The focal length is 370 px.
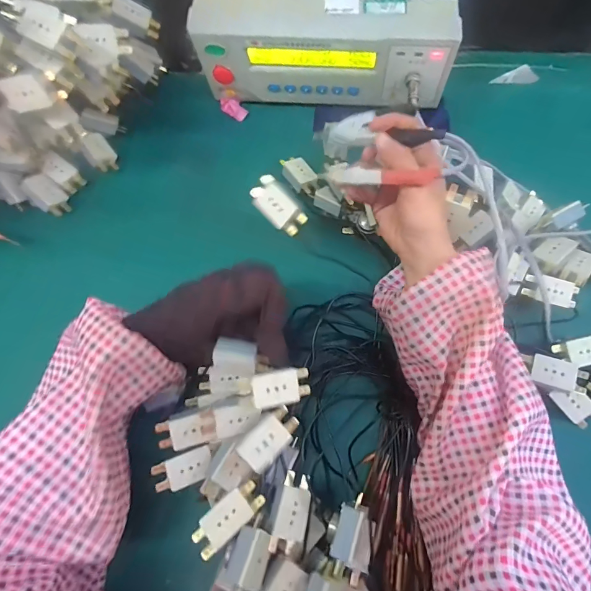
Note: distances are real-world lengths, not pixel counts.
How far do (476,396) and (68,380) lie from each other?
34.0cm

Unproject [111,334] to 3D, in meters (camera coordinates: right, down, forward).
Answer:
(-0.142, 0.031, 0.308)

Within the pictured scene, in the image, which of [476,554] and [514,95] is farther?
[514,95]

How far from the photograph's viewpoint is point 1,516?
289 millimetres

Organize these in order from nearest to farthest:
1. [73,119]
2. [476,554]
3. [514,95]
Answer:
1. [476,554]
2. [73,119]
3. [514,95]

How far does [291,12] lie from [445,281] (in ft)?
1.174

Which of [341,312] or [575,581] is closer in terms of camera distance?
[575,581]

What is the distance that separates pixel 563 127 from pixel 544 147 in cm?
3.3

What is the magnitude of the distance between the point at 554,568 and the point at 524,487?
1.93 inches

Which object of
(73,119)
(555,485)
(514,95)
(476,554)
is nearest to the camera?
(476,554)

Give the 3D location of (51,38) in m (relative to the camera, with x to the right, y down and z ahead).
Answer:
(-0.205, -0.220, 0.340)

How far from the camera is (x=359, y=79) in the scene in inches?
17.70

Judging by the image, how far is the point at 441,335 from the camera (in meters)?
0.280

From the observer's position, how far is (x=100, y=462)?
29.0 centimetres

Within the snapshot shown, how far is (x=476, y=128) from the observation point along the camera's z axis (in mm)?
502

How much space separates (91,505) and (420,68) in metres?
0.537

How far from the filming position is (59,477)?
30.2cm

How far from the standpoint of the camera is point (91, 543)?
1.001 feet

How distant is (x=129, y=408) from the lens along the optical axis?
1.048 feet

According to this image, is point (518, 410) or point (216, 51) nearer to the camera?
point (518, 410)

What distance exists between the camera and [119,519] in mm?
302

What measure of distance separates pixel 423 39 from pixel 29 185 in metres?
0.479

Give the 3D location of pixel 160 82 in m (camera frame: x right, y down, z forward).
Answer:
(-0.173, -0.281, 0.508)
